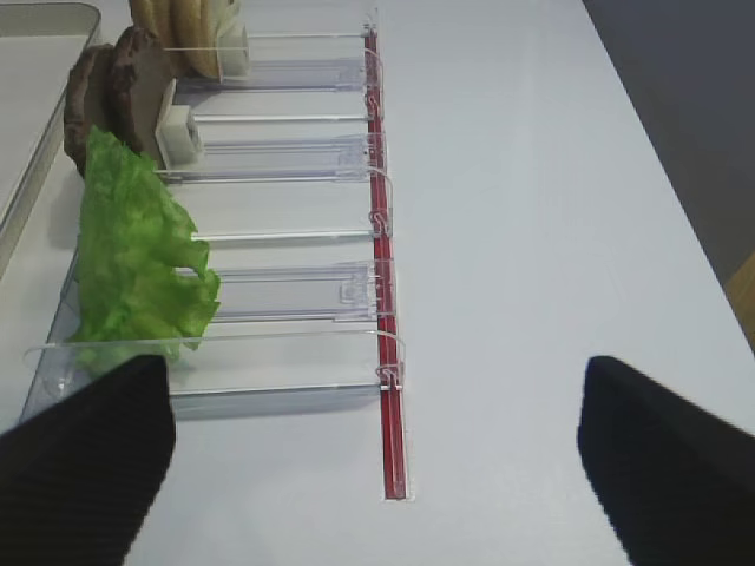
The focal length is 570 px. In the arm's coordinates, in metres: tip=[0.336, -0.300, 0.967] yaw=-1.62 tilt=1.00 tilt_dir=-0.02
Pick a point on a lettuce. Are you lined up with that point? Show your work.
Lettuce: at (135, 236)
Where the gripper would land if lowered straight down: (395, 564)
Error right in the picture ≈ -0.118 m
Error up in the picture ≈ 0.127 m
Picture right, in the arm's axes = (cos(yaw), sin(yaw)) = (cos(-1.62), sin(-1.62)) = (-0.049, -0.999)
Picture up, in the arm's axes = (-sin(yaw), cos(yaw)) = (0.999, -0.049)
Move = error right · picture right + error up · picture up = -0.118 · (-0.049, -0.999) + 0.127 · (0.999, -0.049) = (0.133, 0.112) m
New position = tip + move = (0.336, -0.300) + (0.133, 0.112) = (0.469, -0.188) m
Length of the move = √(0.133² + 0.112²) = 0.174 m
Lined up (within 0.02 m)? 0.174 ≥ 0.02, so no
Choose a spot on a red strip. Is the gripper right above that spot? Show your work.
Red strip: at (394, 462)
Where the gripper would land if lowered straight down: (395, 564)
Error right in the picture ≈ 0.001 m
Error up in the picture ≈ 0.044 m
Picture right, in the arm's axes = (cos(yaw), sin(yaw)) = (cos(-1.62), sin(-1.62)) = (-0.049, -0.999)
Picture up, in the arm's axes = (-sin(yaw), cos(yaw)) = (0.999, -0.049)
Move = error right · picture right + error up · picture up = 0.001 · (-0.049, -0.999) + 0.044 · (0.999, -0.049) = (0.044, -0.003) m
New position = tip + move = (0.336, -0.300) + (0.044, -0.003) = (0.380, -0.303) m
Length of the move = √(0.044² + (-0.003)²) = 0.044 m
Lined up (within 0.02 m)? 0.044 ≥ 0.02, so no
